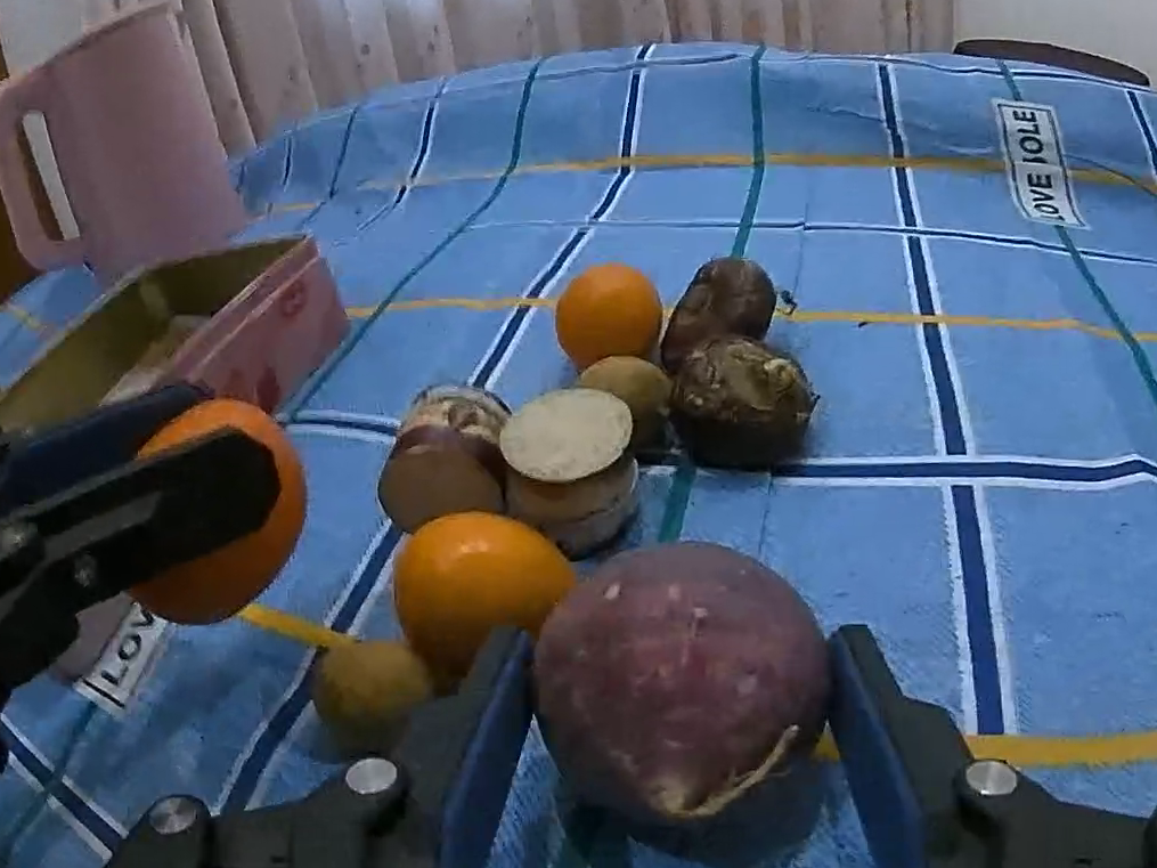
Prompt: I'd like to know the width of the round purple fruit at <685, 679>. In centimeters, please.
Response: Around 4.7 cm, I'd say.

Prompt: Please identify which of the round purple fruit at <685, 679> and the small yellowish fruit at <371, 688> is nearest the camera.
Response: It looks like the round purple fruit is nearer.

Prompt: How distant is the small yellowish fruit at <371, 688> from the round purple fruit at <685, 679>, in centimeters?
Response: Estimated: 7.1 cm.

